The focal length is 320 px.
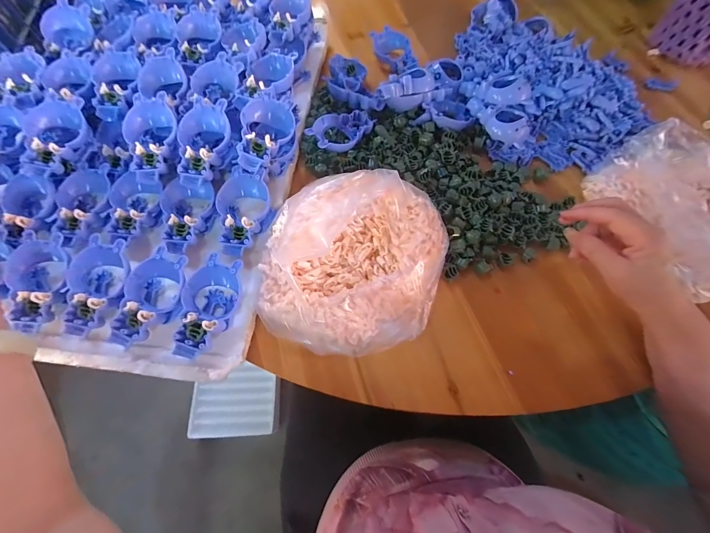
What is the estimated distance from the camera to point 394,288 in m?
0.339

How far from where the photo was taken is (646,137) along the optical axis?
1.171ft

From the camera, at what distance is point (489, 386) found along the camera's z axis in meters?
0.330

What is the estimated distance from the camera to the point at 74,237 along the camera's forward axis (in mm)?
350

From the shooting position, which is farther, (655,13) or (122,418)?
(122,418)

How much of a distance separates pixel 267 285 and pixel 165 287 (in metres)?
0.120

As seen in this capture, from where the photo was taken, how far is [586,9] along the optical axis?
2.004 feet

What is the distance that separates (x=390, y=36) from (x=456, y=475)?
65.4cm

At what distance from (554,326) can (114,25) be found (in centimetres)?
71.4

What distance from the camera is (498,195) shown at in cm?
39.1

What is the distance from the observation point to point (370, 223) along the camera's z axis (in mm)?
372

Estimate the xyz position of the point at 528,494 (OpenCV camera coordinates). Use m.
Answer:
(0.156, 0.205, 0.284)

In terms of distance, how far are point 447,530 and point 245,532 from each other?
923 mm

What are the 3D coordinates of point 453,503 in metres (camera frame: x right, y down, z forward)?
(0.085, 0.203, 0.270)

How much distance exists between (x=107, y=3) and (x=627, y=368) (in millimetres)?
828

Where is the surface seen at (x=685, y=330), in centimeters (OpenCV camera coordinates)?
(30.8, 5.9, 29.3)

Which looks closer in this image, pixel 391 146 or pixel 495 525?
pixel 495 525

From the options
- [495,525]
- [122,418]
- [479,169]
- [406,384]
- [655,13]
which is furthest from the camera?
[122,418]

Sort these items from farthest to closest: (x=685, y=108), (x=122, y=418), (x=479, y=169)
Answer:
(x=122, y=418) → (x=685, y=108) → (x=479, y=169)

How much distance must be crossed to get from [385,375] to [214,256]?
0.720 feet

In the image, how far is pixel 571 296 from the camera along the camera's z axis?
1.205 ft

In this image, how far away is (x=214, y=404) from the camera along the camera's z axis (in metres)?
0.970
